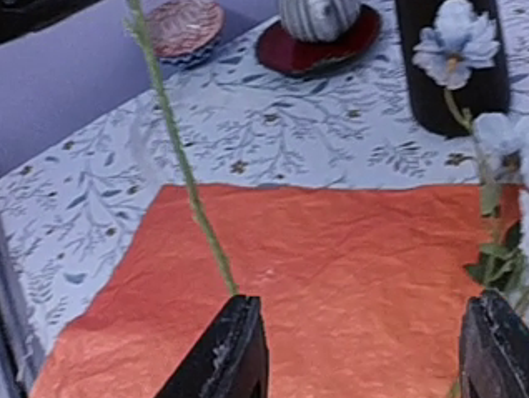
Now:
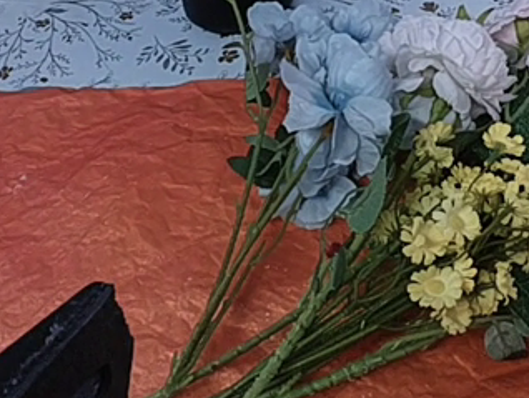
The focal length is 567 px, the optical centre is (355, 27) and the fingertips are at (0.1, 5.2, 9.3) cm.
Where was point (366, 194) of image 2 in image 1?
out of view
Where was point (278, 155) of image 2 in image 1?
[509, 264]
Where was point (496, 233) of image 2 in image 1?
out of view
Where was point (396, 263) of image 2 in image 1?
out of view
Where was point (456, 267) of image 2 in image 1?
out of view
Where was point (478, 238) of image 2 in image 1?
out of view
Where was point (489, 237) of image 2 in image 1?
out of view
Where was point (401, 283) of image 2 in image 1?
out of view
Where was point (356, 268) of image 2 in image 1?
out of view
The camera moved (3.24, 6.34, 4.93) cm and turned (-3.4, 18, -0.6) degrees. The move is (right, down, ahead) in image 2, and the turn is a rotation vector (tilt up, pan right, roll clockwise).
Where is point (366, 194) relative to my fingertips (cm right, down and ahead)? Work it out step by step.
Match in image 1: out of view, so can't triangulate
Depth by eye ≈ 25.5 cm
Right of the camera ≈ 0.5 cm
Down from the camera ≈ 7.7 cm
From the fingertips = (right, down, depth) - fingertips = (0.5, 7.7, 25.5) - (0.1, 5.2, 9.3) = (0.4, 2.5, 16.2) cm
Between the fingers? no
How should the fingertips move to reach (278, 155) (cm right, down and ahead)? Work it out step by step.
Match in image 1: (509, 264)
Lens distortion: too large to triangulate
Depth by eye ≈ 32.4 cm
Right of the camera ≈ -4.5 cm
Down from the camera ≈ 7.5 cm
From the fingertips = (right, down, depth) - fingertips = (-4.5, 7.5, 32.4) - (0.1, 5.2, 9.3) = (-4.6, 2.3, 23.1) cm
Between the fingers? no
